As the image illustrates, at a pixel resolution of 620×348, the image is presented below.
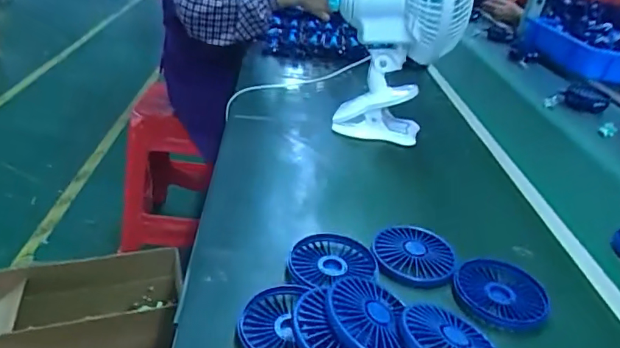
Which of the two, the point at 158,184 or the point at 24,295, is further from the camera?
the point at 158,184

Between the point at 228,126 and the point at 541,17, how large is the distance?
1.29 metres

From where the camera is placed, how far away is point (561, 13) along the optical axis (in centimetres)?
155.6

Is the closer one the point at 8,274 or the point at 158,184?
the point at 8,274

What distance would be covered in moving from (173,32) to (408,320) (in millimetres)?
861

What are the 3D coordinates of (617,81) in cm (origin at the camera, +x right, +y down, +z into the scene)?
(80.5, -24.2, 127.4)

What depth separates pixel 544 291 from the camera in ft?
1.57

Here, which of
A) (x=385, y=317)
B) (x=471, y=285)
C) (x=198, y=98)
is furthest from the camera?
(x=198, y=98)

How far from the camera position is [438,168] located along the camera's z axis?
0.79m

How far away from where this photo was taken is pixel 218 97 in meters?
1.22

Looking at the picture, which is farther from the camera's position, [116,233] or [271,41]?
[116,233]

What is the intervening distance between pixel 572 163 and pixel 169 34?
91.2 centimetres

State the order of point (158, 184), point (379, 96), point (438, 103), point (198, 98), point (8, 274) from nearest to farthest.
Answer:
1. point (379, 96)
2. point (438, 103)
3. point (8, 274)
4. point (198, 98)
5. point (158, 184)

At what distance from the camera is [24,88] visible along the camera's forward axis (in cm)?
210.8

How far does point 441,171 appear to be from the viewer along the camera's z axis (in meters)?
0.79

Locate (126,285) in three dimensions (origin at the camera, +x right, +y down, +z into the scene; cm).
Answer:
(-44.7, 27.2, 118.8)

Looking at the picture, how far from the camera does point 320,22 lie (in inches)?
47.94

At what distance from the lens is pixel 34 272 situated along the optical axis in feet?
3.57

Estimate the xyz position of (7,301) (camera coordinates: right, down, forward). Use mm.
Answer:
(-675, 285, 1086)

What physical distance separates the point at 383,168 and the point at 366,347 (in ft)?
1.43

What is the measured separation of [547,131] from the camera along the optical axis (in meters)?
1.10

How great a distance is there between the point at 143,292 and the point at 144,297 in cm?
1.4

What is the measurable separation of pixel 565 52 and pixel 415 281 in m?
1.22
